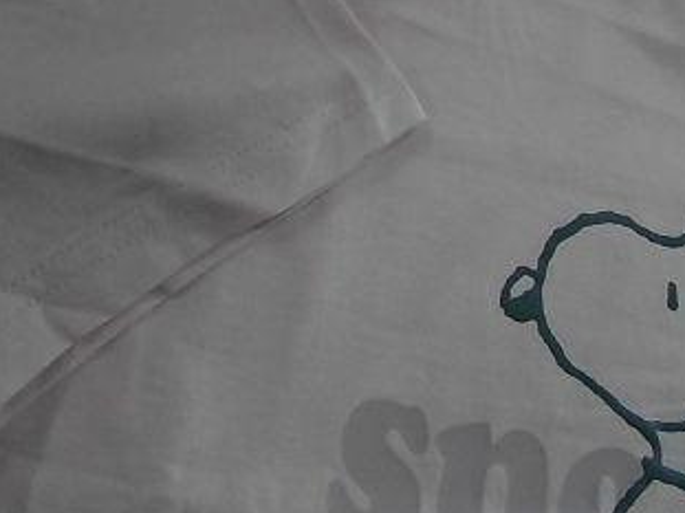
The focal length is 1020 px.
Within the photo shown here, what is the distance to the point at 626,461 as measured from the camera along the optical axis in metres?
0.30

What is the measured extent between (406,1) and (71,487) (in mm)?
157

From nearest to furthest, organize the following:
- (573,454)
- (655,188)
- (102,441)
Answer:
(102,441) → (573,454) → (655,188)

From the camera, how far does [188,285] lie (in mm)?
263

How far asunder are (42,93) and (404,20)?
0.332 feet

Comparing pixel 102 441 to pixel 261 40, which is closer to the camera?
pixel 102 441

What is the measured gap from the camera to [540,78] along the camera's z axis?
0.31m

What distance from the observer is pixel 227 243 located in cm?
26.8

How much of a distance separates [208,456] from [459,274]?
0.273 ft

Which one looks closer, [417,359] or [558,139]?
[417,359]

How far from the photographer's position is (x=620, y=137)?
0.32 metres

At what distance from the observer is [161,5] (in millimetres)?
271

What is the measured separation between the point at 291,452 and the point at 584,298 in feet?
0.33

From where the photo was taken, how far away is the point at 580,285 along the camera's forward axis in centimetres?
30.4

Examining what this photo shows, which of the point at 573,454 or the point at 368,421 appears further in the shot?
the point at 573,454

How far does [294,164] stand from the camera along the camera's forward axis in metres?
0.28

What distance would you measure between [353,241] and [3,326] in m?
0.09

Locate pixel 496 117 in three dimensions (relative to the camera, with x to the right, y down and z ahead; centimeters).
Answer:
(4.6, -4.1, 30.2)

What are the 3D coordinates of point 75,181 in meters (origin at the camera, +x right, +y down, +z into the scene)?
(-0.063, -0.018, 0.257)

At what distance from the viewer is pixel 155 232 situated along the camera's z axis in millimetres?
262

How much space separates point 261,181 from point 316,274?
0.03 metres

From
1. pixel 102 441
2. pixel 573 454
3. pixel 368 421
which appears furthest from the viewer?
pixel 573 454

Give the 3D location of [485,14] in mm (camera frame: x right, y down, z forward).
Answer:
(43, -74, 306)
